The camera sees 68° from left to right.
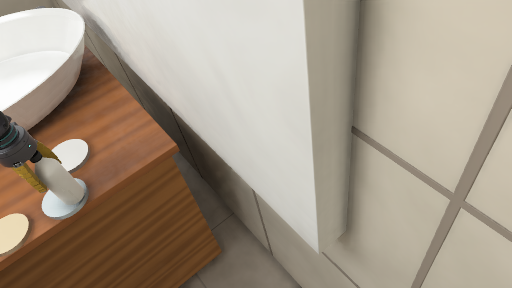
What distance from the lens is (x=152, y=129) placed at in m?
1.172

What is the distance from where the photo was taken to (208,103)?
2.782 ft

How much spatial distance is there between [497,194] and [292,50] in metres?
0.287

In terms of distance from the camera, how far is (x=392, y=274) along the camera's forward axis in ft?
2.615

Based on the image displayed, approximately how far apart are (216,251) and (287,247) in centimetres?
43.0

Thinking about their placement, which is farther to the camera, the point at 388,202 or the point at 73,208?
the point at 73,208

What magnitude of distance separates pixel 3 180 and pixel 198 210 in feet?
2.096

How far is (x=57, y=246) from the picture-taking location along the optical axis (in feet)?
3.639

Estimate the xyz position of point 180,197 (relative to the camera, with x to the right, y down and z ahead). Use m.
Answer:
(-0.267, 0.189, 1.342)

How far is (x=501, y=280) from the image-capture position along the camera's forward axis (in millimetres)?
519

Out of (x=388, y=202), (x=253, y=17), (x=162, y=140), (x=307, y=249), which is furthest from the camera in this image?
(x=307, y=249)

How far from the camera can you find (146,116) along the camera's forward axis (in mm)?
1214

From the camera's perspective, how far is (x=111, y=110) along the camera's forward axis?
1259 mm

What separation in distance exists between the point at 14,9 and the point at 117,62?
4.685 ft

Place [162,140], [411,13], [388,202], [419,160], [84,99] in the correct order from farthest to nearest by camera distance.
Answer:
[84,99] > [162,140] > [388,202] > [419,160] > [411,13]

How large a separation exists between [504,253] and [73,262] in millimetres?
1154

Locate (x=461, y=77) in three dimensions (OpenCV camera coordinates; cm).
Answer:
(20.7, -6.7, 38.3)

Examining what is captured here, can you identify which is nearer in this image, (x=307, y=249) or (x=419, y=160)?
(x=419, y=160)

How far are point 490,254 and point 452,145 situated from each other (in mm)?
176

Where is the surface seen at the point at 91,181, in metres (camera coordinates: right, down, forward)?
(-0.466, 0.106, 1.075)

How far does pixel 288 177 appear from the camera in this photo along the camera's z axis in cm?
70.7

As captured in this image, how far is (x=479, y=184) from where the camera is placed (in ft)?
1.470

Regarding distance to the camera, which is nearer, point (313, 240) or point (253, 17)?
point (253, 17)
